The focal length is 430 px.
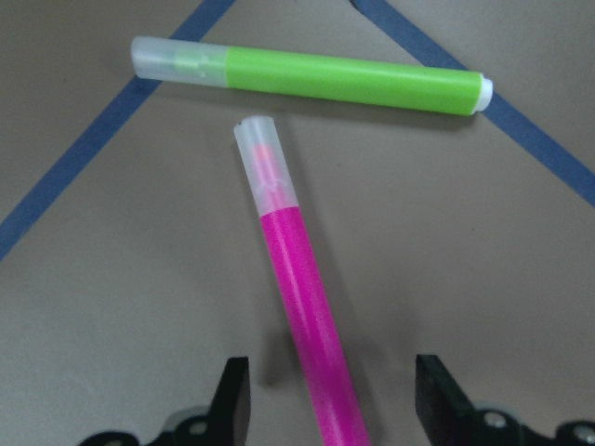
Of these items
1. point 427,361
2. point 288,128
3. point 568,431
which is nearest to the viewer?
point 568,431

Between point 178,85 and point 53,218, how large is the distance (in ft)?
0.23

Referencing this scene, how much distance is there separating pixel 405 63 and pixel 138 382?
0.520 feet

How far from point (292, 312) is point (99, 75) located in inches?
4.76

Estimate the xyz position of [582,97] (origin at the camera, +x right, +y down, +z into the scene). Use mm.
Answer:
(107, -47, 164)

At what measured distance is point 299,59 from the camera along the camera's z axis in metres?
0.16

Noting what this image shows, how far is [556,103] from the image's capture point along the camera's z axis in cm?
16.5

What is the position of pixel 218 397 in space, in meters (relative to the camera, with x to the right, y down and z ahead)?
(-0.025, 0.052, 0.126)

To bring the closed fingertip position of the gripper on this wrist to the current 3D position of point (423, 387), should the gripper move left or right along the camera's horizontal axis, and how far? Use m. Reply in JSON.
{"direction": "right", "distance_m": 0.030}

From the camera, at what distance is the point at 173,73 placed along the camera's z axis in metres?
0.16

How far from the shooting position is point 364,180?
0.16m

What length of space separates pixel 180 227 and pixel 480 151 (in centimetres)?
11.8

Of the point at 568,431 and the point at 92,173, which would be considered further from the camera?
the point at 92,173

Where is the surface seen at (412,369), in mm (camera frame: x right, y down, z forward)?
(40, 55, 157)

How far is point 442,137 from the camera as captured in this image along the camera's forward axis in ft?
0.54

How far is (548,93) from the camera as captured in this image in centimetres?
16.5

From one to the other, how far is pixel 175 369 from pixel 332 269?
6.9 centimetres

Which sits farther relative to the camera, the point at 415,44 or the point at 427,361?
the point at 415,44

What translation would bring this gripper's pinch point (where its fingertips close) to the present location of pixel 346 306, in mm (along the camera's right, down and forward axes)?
(5, -28, 1)

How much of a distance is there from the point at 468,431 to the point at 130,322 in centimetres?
12.0

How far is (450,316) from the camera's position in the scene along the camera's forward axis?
15.8cm

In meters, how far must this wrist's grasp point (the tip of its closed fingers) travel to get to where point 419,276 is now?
0.05

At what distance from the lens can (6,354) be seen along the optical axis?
0.533 ft

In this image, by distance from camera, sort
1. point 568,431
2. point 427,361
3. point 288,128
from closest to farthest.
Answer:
point 568,431 < point 427,361 < point 288,128

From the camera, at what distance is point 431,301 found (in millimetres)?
159

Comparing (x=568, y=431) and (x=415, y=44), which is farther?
(x=415, y=44)
